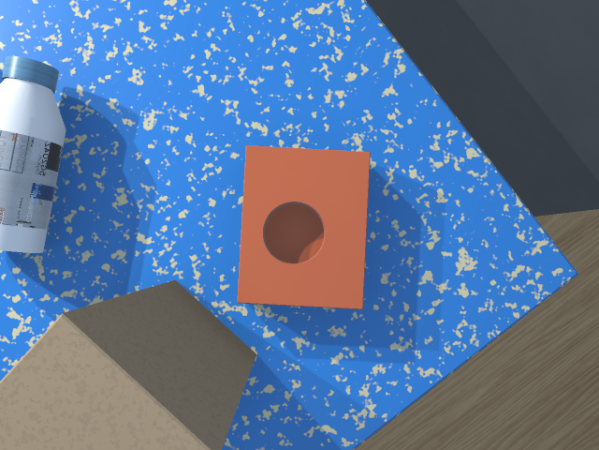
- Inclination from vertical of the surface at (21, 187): 46°
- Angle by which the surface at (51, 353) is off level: 0°
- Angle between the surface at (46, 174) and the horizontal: 76°
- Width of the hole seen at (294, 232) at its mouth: 3.8 cm
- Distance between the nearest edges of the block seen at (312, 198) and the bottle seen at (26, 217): 11.5 cm
